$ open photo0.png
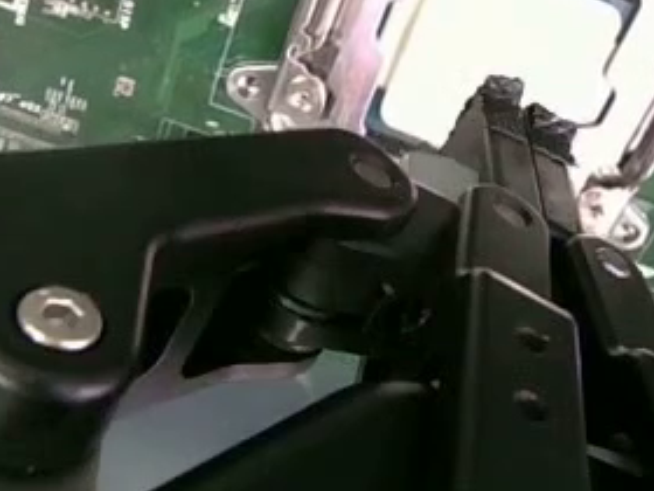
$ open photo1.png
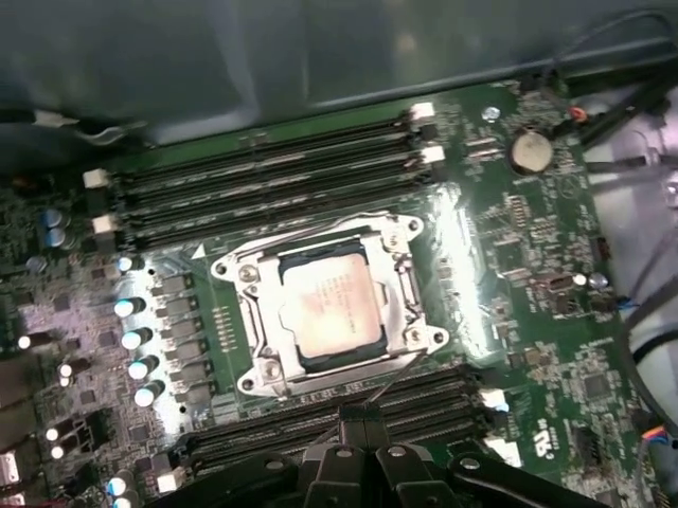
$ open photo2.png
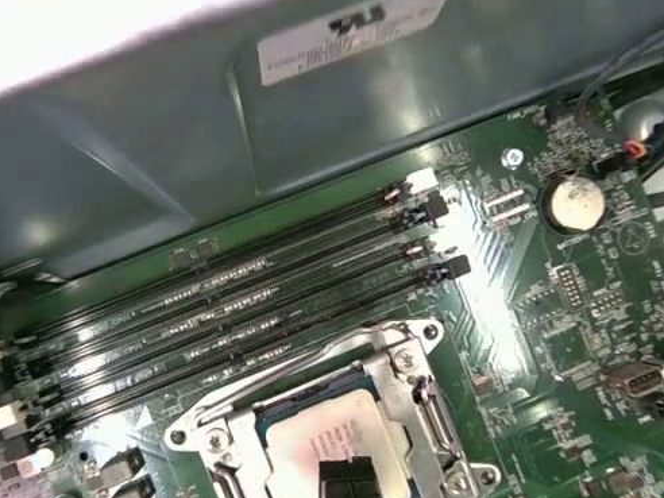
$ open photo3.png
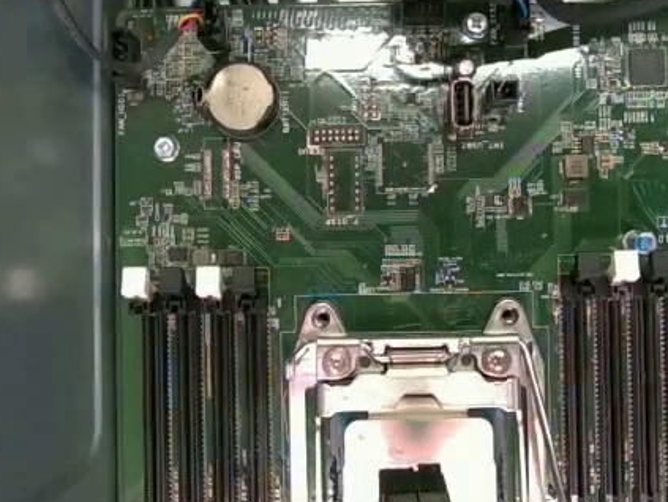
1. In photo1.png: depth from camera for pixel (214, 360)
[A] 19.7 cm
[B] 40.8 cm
A
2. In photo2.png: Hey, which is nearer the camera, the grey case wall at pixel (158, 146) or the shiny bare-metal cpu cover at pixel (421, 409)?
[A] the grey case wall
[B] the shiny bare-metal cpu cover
A
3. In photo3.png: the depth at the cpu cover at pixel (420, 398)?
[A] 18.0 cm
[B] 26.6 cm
A
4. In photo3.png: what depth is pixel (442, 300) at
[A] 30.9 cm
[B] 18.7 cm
B
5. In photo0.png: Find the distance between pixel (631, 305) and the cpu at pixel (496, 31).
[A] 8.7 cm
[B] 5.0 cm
A
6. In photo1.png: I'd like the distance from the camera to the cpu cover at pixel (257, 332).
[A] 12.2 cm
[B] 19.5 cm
B
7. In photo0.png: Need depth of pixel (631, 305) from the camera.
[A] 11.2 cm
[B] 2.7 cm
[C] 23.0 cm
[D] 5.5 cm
A
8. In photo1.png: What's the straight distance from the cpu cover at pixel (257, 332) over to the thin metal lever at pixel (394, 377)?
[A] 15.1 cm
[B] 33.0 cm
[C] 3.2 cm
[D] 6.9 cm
D
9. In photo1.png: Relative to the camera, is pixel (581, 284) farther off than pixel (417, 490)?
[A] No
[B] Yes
B
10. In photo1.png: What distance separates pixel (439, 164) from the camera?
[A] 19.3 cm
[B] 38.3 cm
A
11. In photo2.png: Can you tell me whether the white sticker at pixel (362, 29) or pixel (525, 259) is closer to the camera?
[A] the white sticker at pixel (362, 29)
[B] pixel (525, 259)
A
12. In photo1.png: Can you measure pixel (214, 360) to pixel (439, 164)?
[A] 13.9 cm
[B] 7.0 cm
A
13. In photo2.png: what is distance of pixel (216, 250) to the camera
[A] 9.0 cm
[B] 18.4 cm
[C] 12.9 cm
B
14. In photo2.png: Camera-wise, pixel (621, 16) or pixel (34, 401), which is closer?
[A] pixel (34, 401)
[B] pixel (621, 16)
B
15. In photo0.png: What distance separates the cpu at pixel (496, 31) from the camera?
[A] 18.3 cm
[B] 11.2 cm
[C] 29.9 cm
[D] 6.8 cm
A
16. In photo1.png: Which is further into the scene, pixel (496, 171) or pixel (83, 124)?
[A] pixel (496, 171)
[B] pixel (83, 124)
A
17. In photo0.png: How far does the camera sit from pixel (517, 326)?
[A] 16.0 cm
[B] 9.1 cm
B
